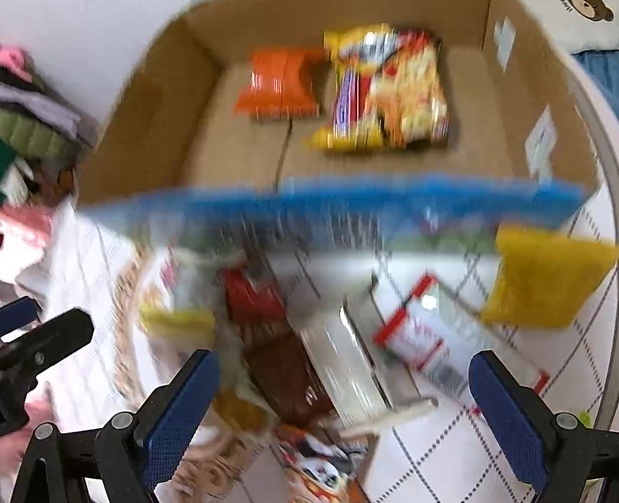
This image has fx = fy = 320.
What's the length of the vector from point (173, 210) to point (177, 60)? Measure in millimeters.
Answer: Close to 233 mm.
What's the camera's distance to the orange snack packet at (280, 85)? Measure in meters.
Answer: The camera is 0.266 m from the orange snack packet at (280, 85).
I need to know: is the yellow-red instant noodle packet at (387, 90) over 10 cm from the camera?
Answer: yes
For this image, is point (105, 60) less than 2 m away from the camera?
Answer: yes
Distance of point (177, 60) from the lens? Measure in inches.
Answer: 11.3 in.
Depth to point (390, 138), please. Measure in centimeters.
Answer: 22.7 cm or so.
